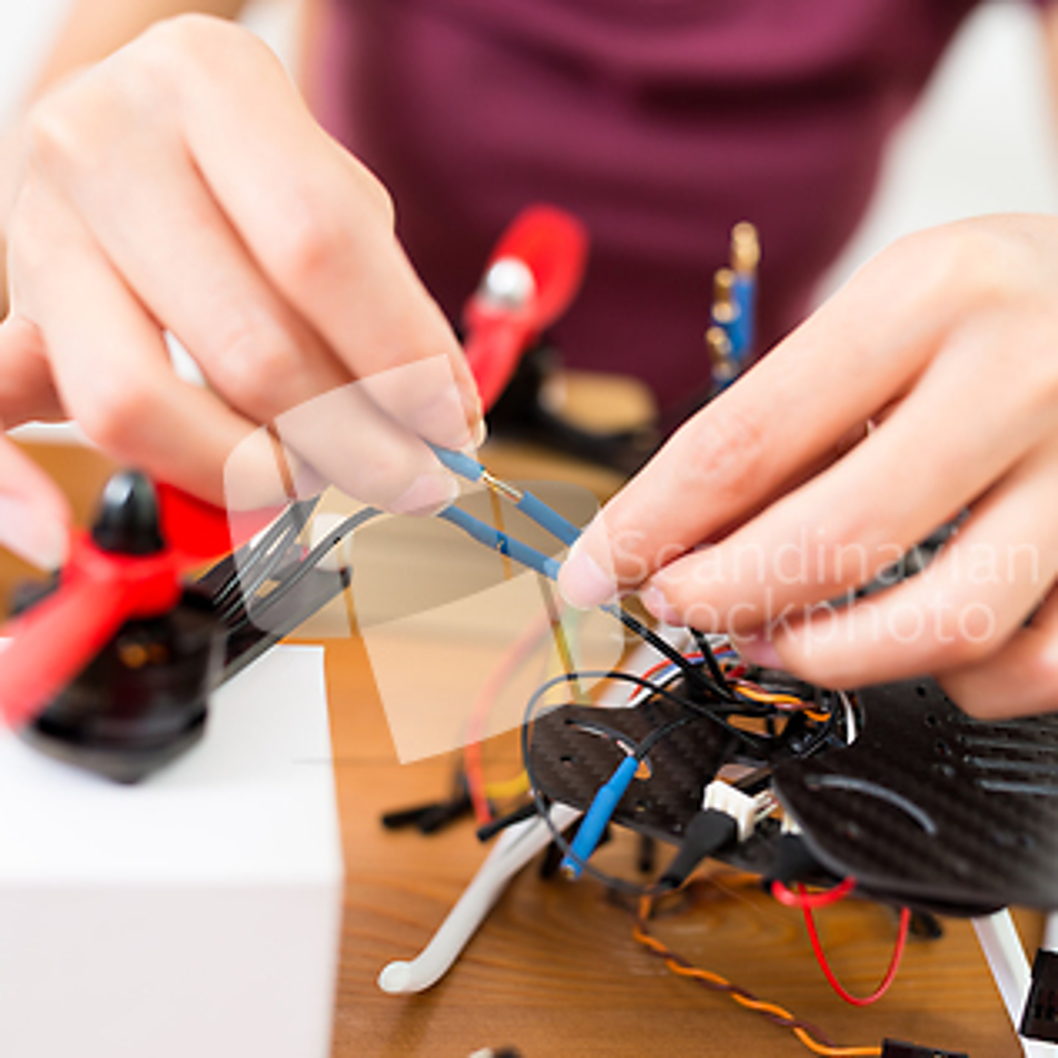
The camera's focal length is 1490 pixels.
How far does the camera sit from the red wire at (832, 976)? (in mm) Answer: 251
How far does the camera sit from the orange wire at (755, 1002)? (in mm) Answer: 243
